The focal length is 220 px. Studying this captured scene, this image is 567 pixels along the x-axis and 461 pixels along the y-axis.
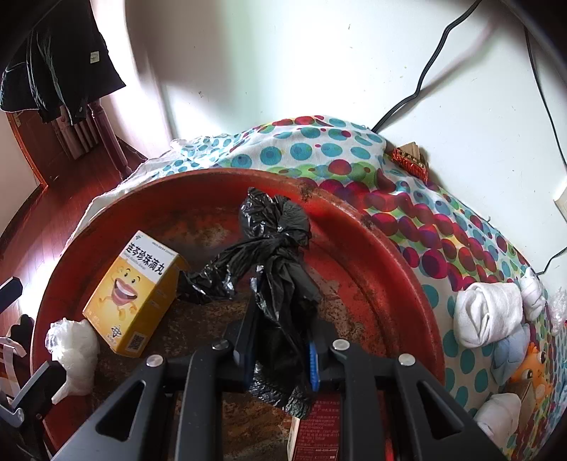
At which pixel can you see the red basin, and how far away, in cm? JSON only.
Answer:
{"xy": [397, 270], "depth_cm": 13.3}

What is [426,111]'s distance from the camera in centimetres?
19.6

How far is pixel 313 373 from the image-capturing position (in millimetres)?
68

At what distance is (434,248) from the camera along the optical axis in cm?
18.4

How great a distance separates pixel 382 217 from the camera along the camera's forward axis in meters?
0.205

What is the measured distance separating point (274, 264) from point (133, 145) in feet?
5.374

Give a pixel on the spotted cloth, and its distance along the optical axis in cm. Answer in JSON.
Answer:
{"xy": [319, 145], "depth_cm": 23.2}

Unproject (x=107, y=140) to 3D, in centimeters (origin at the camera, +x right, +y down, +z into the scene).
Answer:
(-70.7, -43.2, 60.7)

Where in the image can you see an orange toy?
[532, 369]

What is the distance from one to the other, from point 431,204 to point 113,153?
3.499ft

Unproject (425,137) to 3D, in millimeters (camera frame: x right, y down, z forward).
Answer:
(201, -149, 224)

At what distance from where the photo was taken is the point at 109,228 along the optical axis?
16.3 cm

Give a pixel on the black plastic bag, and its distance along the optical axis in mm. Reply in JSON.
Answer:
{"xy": [280, 255], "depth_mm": 112}

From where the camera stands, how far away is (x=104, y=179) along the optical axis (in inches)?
46.08

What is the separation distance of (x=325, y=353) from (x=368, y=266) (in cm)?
10.2

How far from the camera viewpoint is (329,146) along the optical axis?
0.760 feet

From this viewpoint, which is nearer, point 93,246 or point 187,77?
point 93,246

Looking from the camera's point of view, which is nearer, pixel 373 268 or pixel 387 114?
pixel 373 268

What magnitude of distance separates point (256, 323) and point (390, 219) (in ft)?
0.586

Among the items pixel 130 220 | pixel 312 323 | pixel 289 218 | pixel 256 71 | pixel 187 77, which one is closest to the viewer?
pixel 312 323

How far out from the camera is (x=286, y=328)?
9.2 cm
